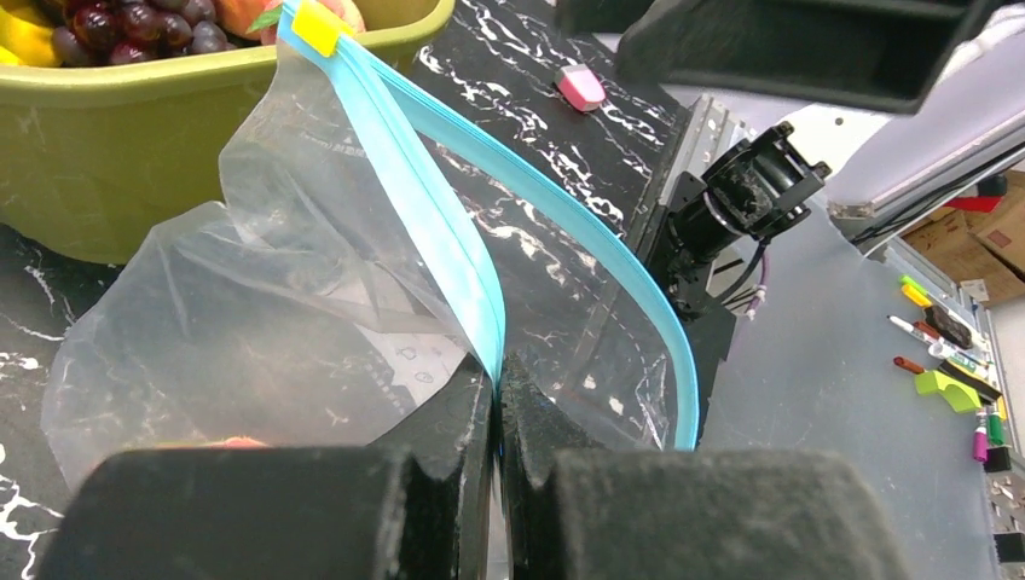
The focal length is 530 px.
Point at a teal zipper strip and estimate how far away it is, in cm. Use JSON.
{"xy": [421, 196], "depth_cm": 12.3}
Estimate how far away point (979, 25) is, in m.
0.137
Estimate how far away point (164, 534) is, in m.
0.031
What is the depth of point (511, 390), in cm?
10.8
